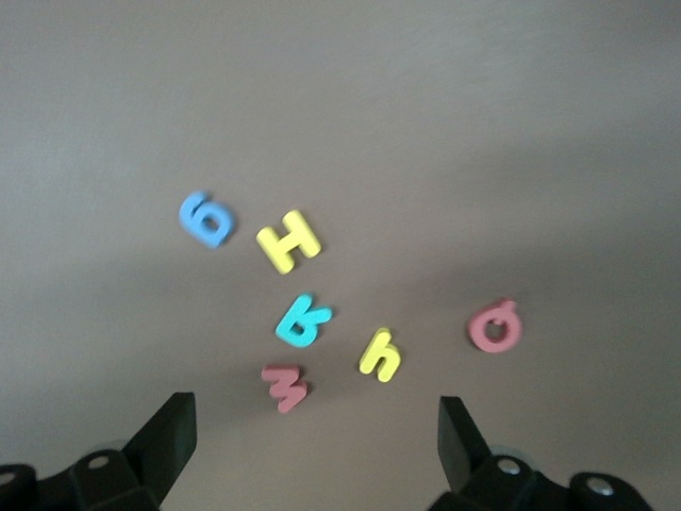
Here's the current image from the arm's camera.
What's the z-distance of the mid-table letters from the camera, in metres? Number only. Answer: 0.275
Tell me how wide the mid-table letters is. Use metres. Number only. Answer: 0.025
